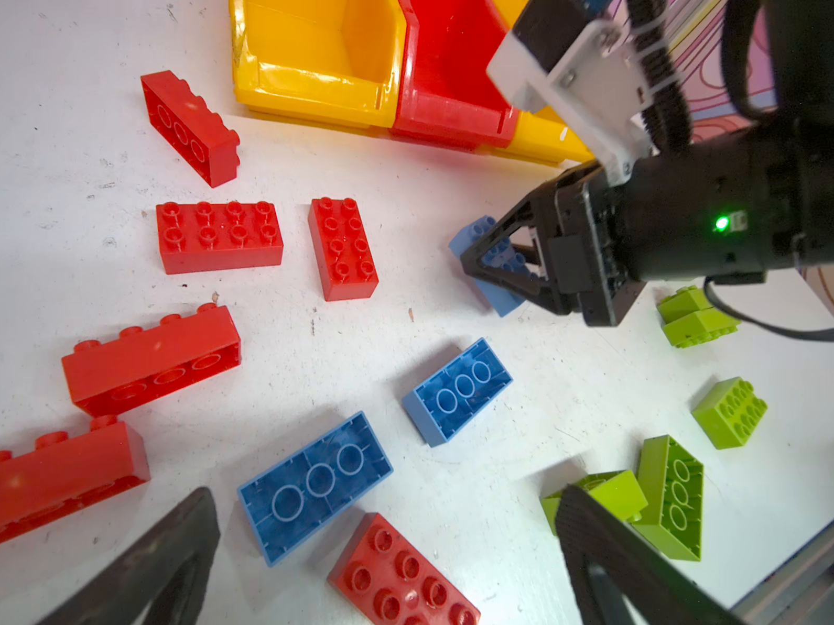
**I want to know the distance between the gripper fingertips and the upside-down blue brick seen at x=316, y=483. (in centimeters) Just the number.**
8.1

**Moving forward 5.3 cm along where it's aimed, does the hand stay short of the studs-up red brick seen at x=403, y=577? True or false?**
false

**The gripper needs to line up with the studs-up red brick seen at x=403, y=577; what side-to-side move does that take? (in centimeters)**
right by 0.8

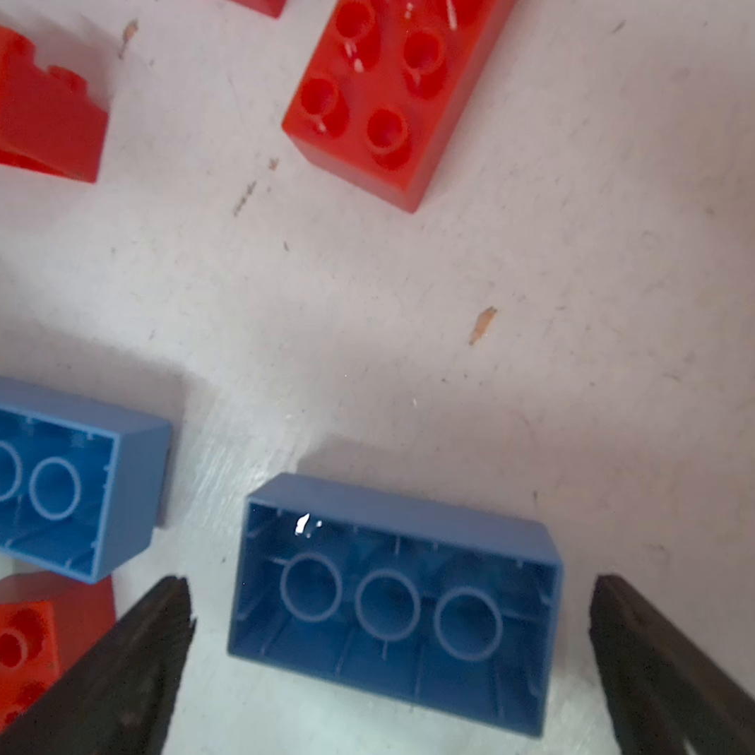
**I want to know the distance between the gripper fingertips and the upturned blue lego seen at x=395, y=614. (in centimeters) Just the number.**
0.8

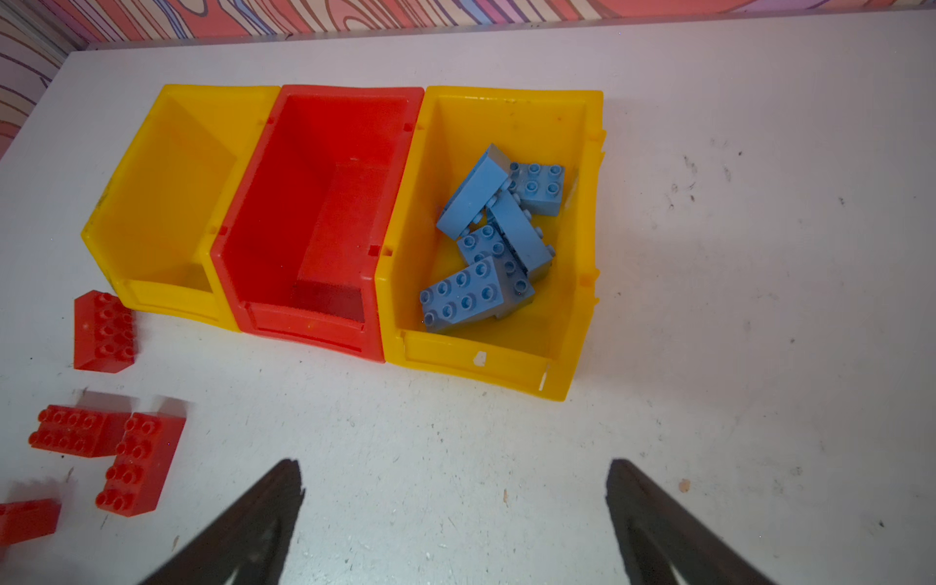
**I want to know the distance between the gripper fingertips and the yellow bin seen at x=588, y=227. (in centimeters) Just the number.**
14.4

